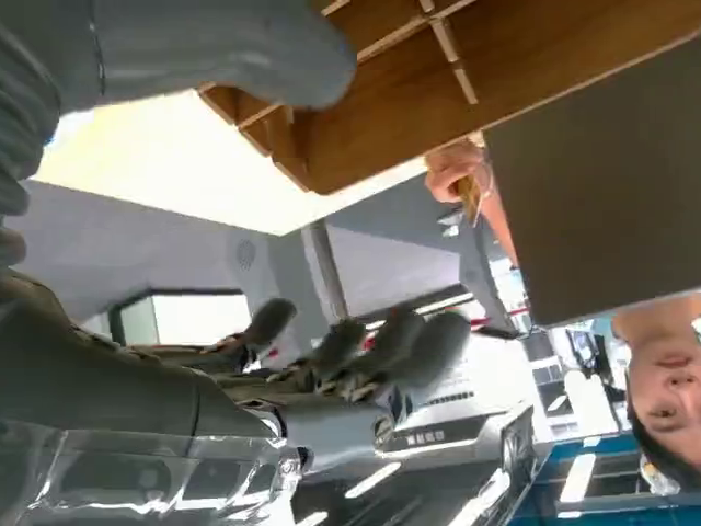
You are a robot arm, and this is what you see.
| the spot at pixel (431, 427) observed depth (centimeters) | 705.0 |
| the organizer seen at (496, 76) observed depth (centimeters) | 22.7 |
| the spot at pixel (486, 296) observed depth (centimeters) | 343.7 |
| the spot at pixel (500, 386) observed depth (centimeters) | 684.4 |
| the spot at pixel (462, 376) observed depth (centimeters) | 700.0 |
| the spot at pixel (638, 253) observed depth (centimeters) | 26.3 |
